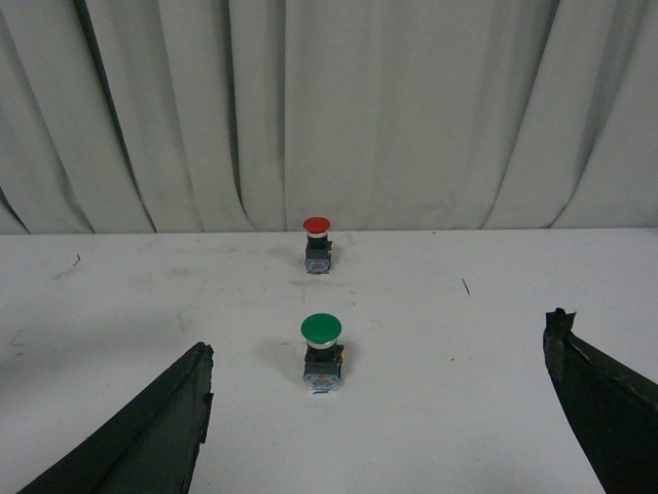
Q: Report the distance the green-capped switch at x=322, y=350 lies ahead of the fingertips along the gripper's heading. In mm, please.
A: 209
Q: Gripper-to-green-capped switch at x=322, y=350 alignment offset, please. In mm, please. Use signs: + is right and up.
A: -16, -201
